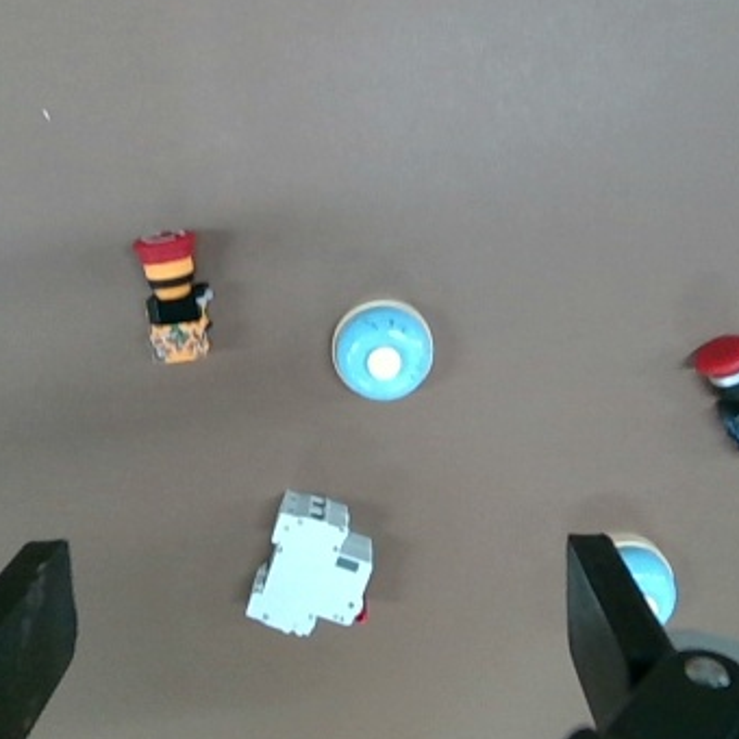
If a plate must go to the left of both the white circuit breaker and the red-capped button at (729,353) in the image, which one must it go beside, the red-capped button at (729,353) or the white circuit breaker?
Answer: The white circuit breaker
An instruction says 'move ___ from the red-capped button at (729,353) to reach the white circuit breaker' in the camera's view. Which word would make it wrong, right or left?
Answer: Right
